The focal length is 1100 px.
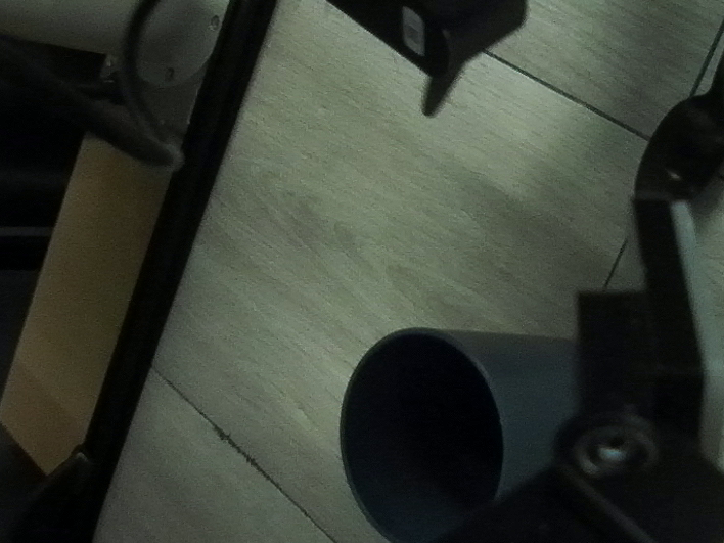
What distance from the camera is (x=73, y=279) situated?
35.34 inches

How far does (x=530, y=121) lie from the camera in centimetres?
59.0

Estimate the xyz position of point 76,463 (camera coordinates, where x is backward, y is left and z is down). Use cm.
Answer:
(-85.9, 20.4, 14.0)

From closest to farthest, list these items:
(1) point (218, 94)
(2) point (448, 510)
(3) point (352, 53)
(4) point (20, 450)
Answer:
1. (2) point (448, 510)
2. (3) point (352, 53)
3. (1) point (218, 94)
4. (4) point (20, 450)

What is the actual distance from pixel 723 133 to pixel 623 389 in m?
0.417

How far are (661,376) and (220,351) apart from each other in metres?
0.678

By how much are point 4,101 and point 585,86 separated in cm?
78.9

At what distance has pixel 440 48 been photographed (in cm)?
37.1

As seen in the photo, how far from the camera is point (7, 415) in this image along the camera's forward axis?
3.170 ft

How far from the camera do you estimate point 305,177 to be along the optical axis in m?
0.714

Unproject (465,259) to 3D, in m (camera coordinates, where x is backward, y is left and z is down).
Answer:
(-0.622, -0.059, -0.007)

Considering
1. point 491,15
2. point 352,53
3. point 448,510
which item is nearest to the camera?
point 491,15

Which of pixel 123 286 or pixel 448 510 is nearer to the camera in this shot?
pixel 448 510

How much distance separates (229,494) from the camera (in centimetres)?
76.8

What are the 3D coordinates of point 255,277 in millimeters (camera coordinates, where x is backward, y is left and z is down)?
(-747, 67, 4)

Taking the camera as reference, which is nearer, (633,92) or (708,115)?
(708,115)

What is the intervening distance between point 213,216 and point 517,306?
0.867 ft

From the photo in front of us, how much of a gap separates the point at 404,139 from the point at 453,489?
9.05 inches

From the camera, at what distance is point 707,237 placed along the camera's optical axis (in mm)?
516

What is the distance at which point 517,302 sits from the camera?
596 millimetres

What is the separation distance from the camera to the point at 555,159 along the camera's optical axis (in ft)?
1.899

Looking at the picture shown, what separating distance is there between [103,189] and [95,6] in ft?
0.637
